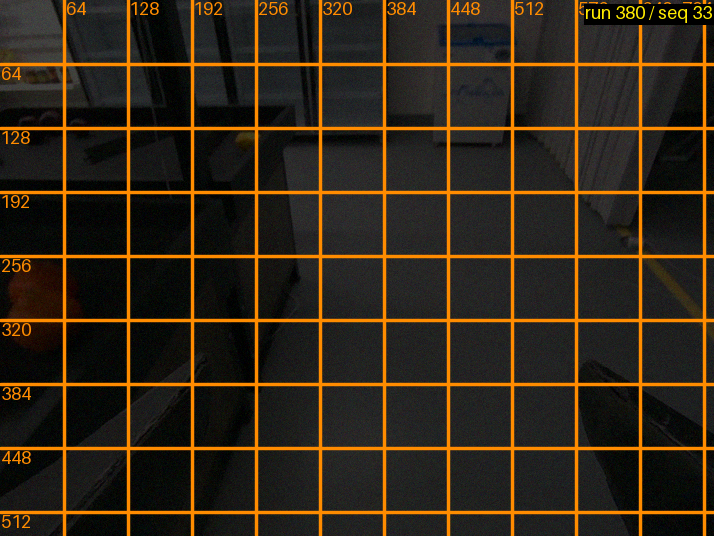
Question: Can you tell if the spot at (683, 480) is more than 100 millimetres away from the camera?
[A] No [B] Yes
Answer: [A] No

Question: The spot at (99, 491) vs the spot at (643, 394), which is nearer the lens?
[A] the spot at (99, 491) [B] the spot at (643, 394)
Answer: [A] the spot at (99, 491)

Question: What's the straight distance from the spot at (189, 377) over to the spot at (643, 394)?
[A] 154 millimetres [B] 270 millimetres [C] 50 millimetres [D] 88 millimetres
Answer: [D] 88 millimetres

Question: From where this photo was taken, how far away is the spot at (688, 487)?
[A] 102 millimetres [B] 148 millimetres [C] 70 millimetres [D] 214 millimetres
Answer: [C] 70 millimetres

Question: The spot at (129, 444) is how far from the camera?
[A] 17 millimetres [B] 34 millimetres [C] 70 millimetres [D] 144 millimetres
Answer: [C] 70 millimetres

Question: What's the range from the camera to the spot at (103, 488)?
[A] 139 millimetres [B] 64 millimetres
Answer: [B] 64 millimetres

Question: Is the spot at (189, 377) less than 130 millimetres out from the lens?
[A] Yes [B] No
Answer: [A] Yes

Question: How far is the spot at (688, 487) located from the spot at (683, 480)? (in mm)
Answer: 1 millimetre

